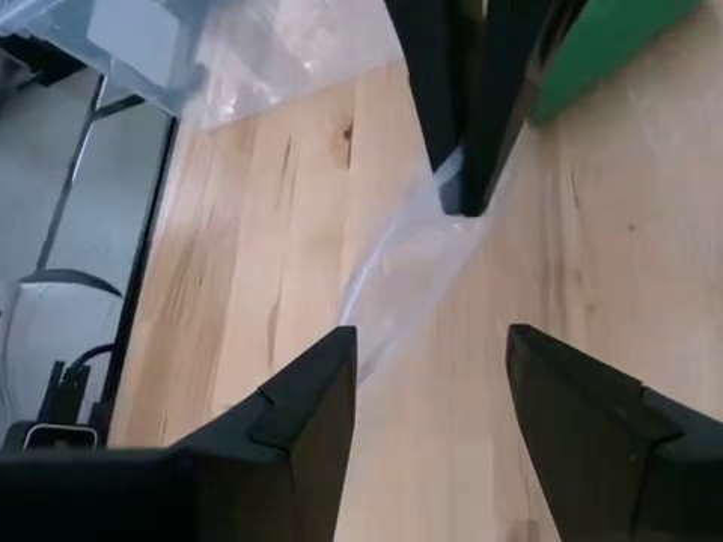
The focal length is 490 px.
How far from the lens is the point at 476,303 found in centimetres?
24.0

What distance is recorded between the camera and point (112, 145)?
212.3cm

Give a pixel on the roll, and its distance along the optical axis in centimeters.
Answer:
(612, 53), 22.8 centimeters

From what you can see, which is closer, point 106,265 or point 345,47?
point 345,47

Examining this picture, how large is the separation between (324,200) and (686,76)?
0.206 m

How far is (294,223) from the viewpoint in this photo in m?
0.323

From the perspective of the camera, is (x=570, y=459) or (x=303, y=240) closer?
(x=570, y=459)

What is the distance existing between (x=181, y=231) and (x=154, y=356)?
96 millimetres

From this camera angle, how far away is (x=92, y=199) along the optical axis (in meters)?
2.048

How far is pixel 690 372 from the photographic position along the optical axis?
0.184m

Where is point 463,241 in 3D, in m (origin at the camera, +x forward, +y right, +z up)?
(0.255, 0.053, 0.015)

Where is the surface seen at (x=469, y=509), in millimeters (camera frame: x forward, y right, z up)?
(210, 47, -103)

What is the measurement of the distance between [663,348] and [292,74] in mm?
307

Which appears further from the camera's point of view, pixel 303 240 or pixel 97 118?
pixel 97 118

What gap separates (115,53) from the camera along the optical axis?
0.343 metres

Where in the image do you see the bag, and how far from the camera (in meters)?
[401,286], 0.265 meters

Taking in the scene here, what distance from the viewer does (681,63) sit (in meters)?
0.226

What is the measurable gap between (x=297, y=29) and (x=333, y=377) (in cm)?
34.7

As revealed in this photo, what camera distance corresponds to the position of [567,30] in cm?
12.3
